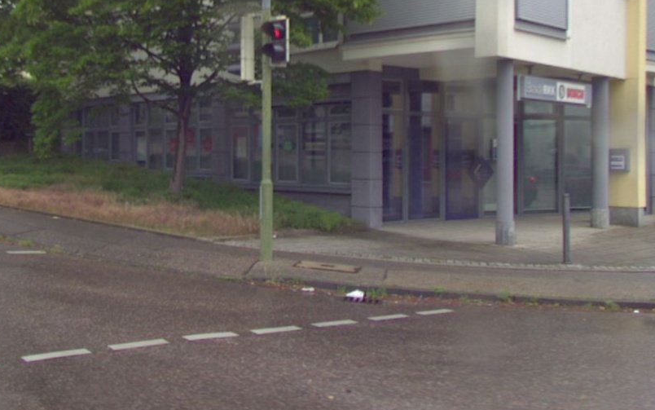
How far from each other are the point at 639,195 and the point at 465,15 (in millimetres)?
6325

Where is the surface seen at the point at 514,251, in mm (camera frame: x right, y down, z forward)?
(2723, 660, 13039)

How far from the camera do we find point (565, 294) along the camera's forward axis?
31.3 ft

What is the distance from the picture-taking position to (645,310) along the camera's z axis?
31.0 ft

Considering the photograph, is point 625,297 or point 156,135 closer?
point 625,297

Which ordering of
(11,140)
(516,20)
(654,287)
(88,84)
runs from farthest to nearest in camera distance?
(11,140) → (88,84) → (516,20) → (654,287)

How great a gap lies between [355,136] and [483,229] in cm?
290

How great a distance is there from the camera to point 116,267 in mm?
9633

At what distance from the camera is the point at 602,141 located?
55.9ft

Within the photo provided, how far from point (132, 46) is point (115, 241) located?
329cm

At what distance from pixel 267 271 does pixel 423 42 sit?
19.3 feet

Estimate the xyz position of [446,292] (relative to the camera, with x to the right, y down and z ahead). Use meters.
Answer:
(1.25, 0.91, 9.39)

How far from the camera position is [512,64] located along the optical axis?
13.6m

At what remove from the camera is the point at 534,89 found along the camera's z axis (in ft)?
47.1

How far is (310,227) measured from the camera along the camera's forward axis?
46.7 feet

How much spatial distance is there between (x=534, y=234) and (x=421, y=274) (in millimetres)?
5869

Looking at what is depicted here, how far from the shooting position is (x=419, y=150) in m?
17.2

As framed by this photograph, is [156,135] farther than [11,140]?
No

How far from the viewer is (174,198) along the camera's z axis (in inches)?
549

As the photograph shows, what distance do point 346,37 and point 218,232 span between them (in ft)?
16.8

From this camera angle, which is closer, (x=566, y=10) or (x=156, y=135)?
(x=566, y=10)

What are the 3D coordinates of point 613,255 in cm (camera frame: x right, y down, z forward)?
(412, 69, 1308)

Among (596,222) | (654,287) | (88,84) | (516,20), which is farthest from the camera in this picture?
(596,222)
